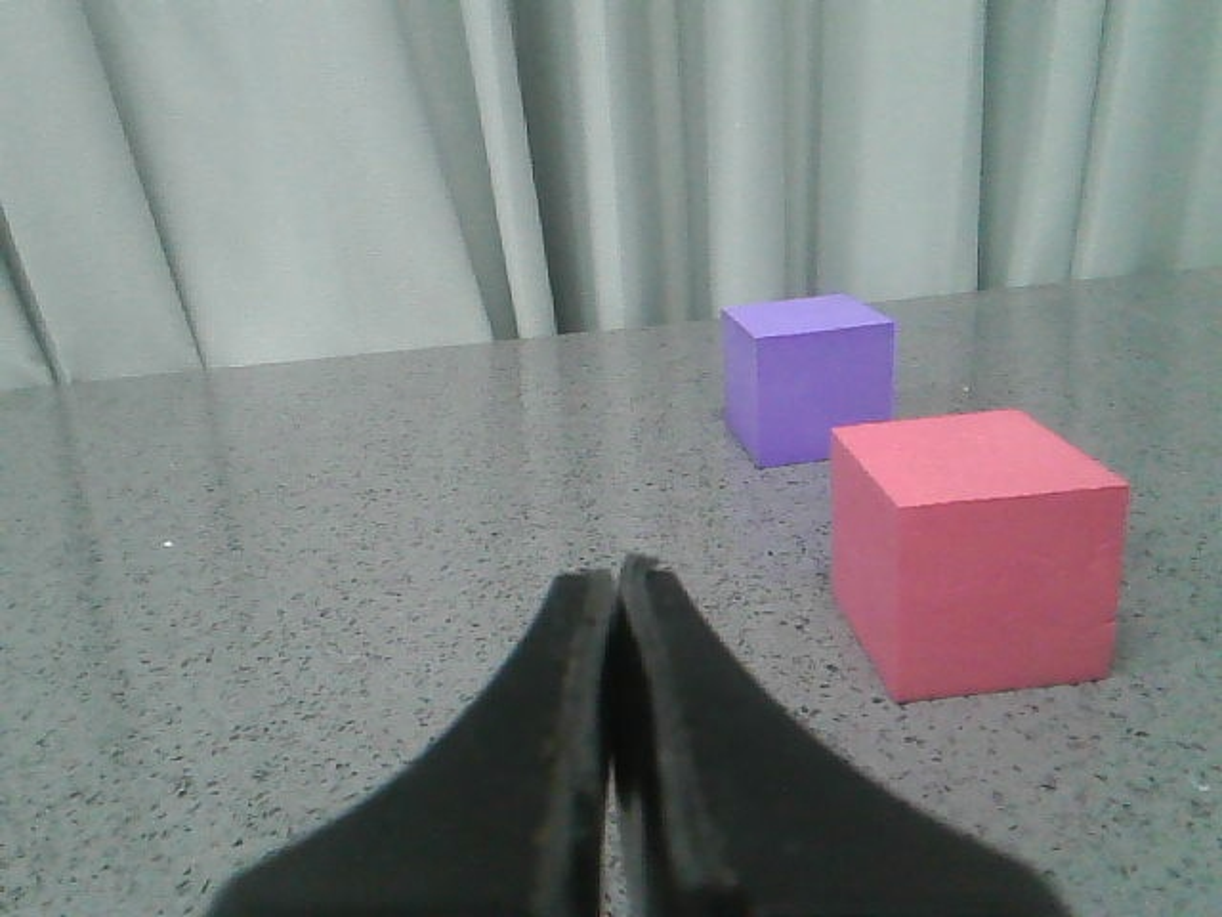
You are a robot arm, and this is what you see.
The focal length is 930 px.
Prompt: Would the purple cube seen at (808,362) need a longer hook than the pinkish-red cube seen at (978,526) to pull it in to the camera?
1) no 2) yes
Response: 2

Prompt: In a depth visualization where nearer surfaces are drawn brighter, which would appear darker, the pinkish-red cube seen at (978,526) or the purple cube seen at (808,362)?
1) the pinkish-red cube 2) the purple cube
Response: 2

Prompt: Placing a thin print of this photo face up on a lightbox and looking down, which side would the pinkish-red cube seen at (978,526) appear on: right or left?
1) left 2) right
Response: 2

